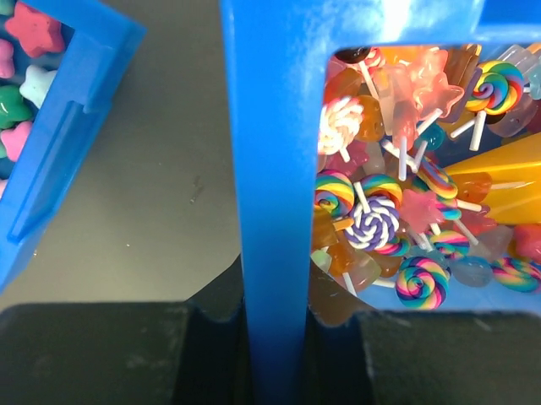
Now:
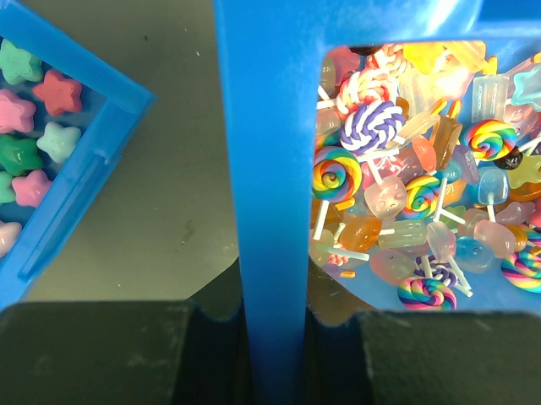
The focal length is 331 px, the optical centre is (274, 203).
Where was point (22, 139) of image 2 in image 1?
[4, 86]
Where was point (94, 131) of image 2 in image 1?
[66, 71]
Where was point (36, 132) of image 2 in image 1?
[18, 77]
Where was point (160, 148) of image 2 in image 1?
[159, 93]
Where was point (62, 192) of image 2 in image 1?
[41, 146]
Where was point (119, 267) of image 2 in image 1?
[126, 226]
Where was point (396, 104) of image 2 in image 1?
hidden
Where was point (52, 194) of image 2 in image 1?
[30, 148]
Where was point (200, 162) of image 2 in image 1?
[206, 109]
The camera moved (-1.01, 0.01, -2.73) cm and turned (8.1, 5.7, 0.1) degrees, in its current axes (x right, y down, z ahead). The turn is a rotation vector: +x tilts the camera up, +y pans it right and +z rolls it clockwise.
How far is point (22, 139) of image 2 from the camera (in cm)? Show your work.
Same point in image 1: (4, 86)
Lens distortion: small
With the camera's turn undone = (4, 86) rotated by (-8.1, -5.7, -0.1) degrees = (-43, 129)
Disparity in x = -43 - 22 = -65 px
Pixels from centre = -43 - 274 = -317 px
Depth = (focal length * move right - pixels from centre * move ahead) / disparity = (331 * (-1.01) - (-317) * (-2.73)) / (-65) = (-334.31 - 865.41) / (-65) = -1199.72 / (-65) = 18.5 cm
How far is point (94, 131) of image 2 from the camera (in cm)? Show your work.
Same point in image 1: (66, 71)
Lens distortion: small
With the camera's turn undone = (66, 71) rotated by (-8.1, -5.7, -0.1) degrees = (28, 116)
Disparity in x = 28 - 94 = -66 px
Pixels from centre = 28 - 274 = -246 px
Depth = (focal length * move right - pixels from centre * move ahead) / disparity = (331 * (-1.01) - (-246) * (-2.73)) / (-66) = (-334.31 - 671.58) / (-66) = -1005.89 / (-66) = 15.2 cm
